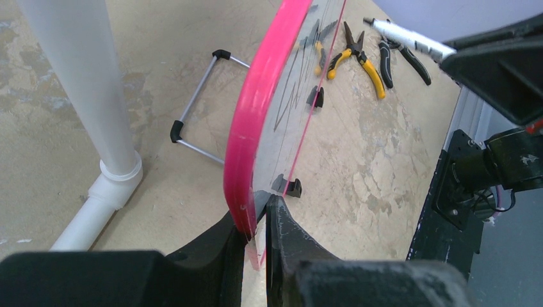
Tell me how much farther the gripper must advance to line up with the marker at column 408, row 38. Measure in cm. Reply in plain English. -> Moving straight along its axis, the tool tip reaches the level of the marker at column 408, row 38 after 10.3 cm.
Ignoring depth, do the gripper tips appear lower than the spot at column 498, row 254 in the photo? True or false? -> False.
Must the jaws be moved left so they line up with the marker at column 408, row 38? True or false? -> false
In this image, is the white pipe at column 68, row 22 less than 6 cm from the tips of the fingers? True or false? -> false
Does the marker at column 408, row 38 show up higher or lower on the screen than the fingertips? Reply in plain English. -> The marker at column 408, row 38 is higher in the image.
